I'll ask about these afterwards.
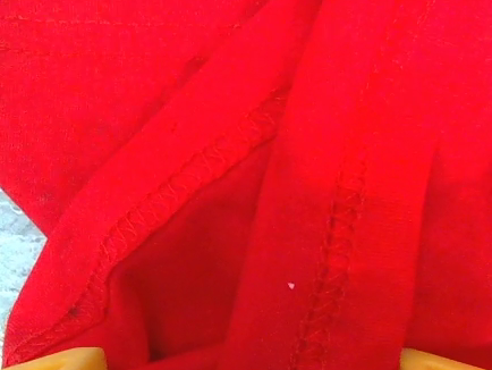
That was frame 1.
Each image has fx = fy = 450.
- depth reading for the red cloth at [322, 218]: 80mm
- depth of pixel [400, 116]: 80mm
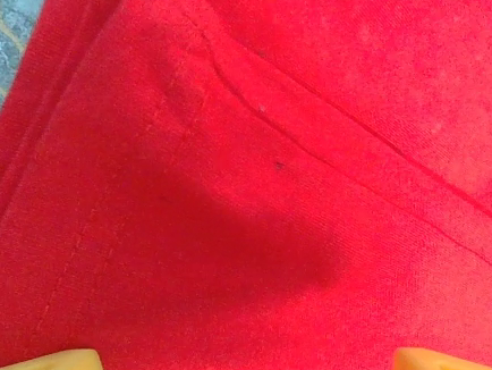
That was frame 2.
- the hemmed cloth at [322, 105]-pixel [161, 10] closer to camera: pixel [161, 10]
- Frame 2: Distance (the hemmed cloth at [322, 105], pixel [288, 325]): 57mm
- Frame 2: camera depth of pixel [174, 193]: 97mm
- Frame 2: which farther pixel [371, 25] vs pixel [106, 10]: pixel [371, 25]
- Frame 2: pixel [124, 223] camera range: 94mm
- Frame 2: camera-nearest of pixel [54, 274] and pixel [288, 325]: pixel [54, 274]
